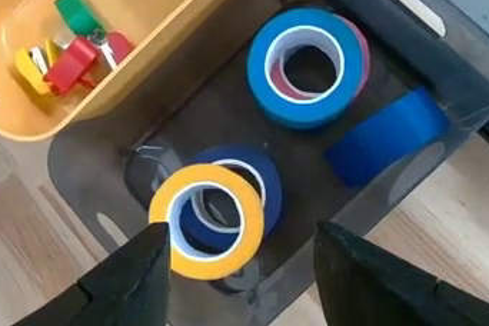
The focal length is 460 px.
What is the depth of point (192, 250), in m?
0.255
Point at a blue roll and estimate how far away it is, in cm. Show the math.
Pixel: (299, 29)
Opposite edges: (305, 9), (305, 129)
Span in pixels = 129 - 9 = 120 px
True span ≈ 6.5 cm
Distance from the camera = focal length × true span / span in pixels = 460 × 6.5 / 120 = 24.9 cm
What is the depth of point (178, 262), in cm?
24.4
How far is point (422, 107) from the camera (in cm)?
22.6
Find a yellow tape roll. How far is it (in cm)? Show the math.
Pixel: (193, 265)
Opposite edges: (185, 167), (234, 272)
Span in pixels = √((234 - 185)² + (272 - 167)²) = 116 px
True span ≈ 6.1 cm
Distance from the camera = focal length × true span / span in pixels = 460 × 6.1 / 116 = 24.2 cm
